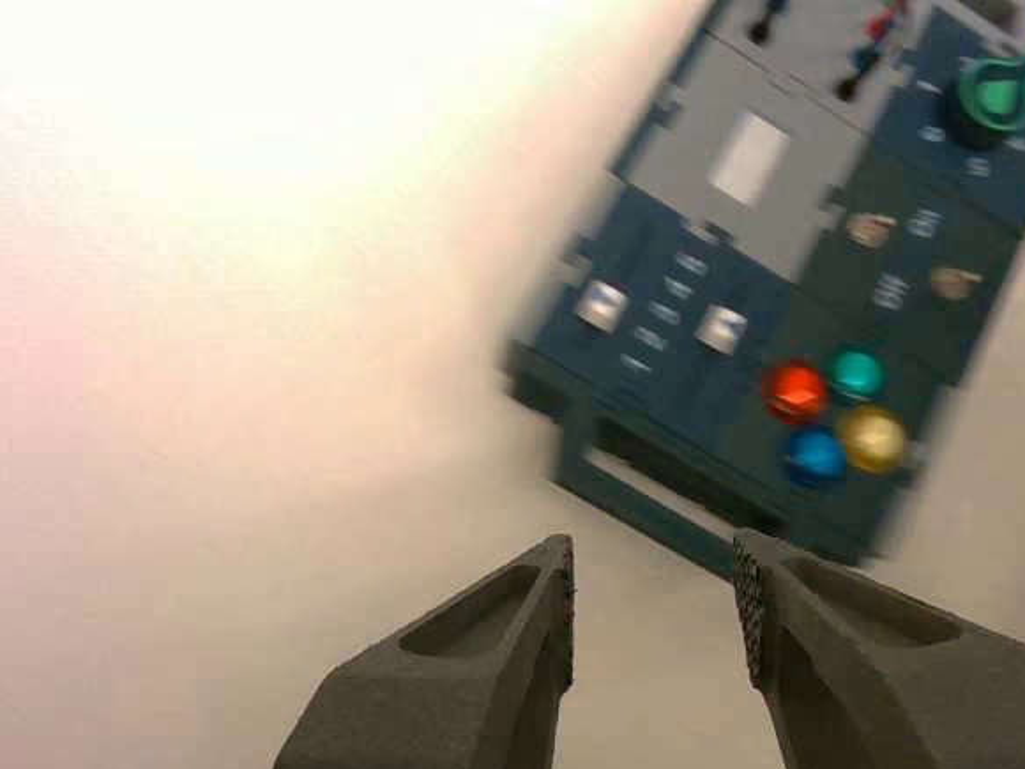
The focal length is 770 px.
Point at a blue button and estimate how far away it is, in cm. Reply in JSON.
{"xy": [812, 455], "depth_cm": 36.9}
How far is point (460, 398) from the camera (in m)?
0.433
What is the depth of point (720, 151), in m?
0.393
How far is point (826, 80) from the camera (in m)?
0.410
